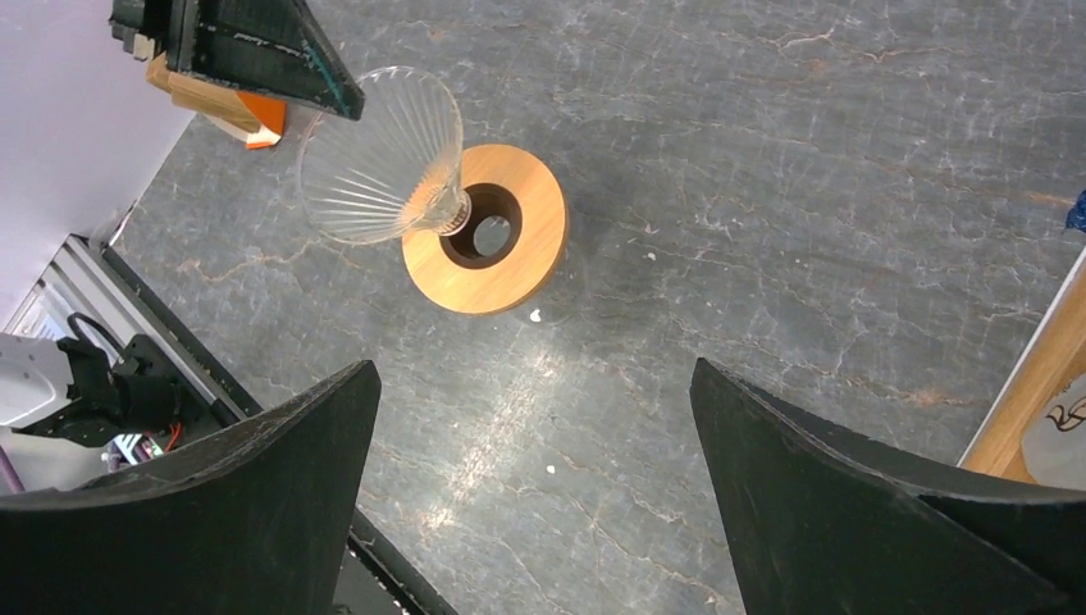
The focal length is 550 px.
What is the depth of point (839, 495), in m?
0.077
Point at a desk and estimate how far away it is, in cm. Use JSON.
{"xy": [767, 191], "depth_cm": 46.3}
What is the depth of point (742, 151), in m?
0.476
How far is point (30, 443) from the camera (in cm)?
68.1
